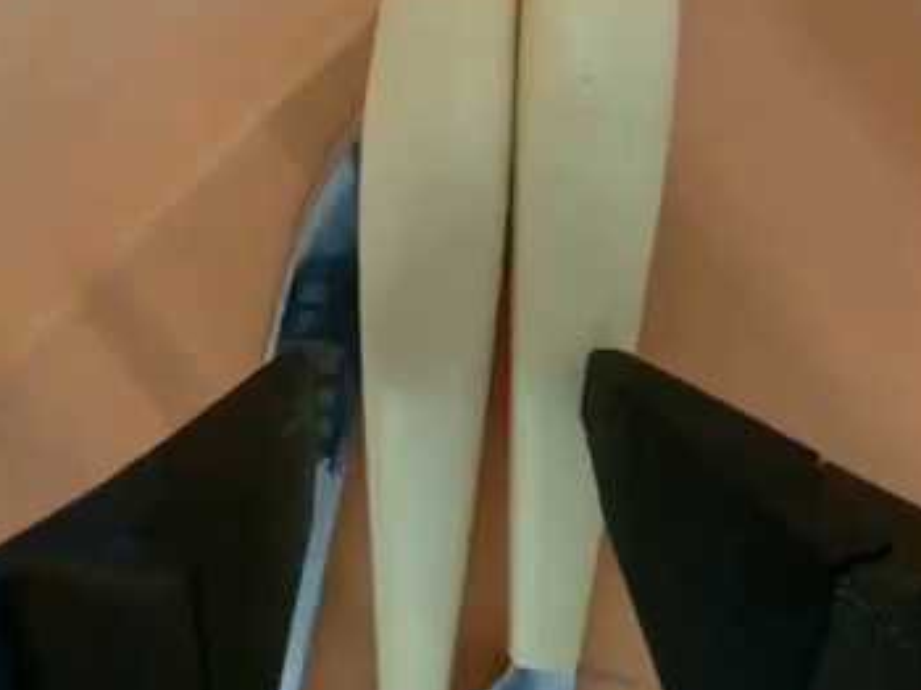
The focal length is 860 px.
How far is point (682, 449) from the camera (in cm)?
7.9
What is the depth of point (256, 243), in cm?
13.0
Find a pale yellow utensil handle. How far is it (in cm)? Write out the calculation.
Position in the image: (596, 43)
Opposite edges: (513, 262), (647, 270)
Span in pixels = sqrt((647 - 513)**2 + (270 - 262)**2) = 134 px
Real span ~ 1.7 cm
Depth = focal length * real span / span in pixels = 860 * 1.7 / 134 = 10.9 cm
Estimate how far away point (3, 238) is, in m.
0.14
